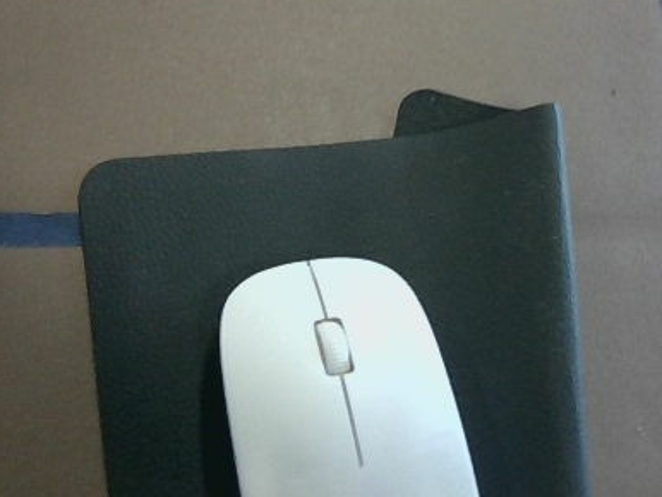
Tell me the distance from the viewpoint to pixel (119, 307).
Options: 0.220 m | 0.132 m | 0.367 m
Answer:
0.220 m
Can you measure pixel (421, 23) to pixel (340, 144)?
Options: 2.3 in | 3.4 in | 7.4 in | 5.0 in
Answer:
2.3 in
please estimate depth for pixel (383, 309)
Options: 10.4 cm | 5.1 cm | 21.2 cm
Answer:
21.2 cm
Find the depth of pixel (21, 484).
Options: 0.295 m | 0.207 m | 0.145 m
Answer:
0.207 m
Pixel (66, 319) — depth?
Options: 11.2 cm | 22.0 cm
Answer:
22.0 cm
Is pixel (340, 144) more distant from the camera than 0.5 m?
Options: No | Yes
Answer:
No
